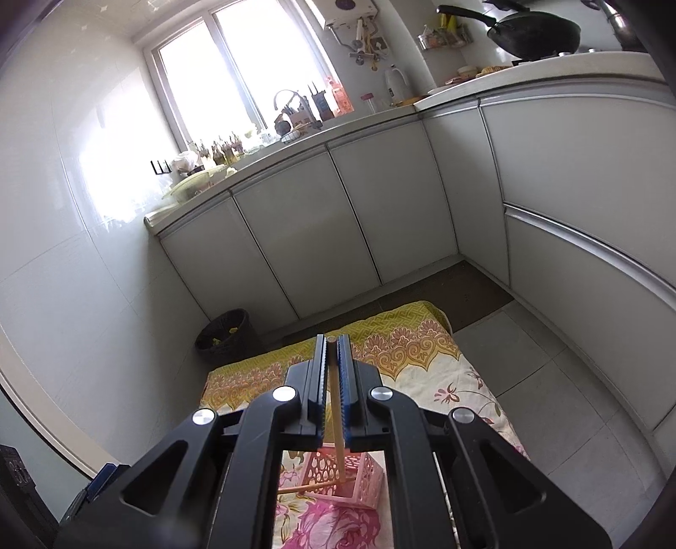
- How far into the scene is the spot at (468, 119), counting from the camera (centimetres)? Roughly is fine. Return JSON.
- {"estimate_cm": 58}
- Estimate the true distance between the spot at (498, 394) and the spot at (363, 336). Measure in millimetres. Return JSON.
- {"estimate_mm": 451}
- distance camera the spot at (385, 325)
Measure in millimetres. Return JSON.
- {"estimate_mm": 567}
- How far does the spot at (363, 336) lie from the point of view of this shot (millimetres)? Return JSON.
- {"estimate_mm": 566}
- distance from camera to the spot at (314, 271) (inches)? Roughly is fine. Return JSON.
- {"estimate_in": 42}
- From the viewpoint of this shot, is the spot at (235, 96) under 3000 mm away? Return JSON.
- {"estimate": true}
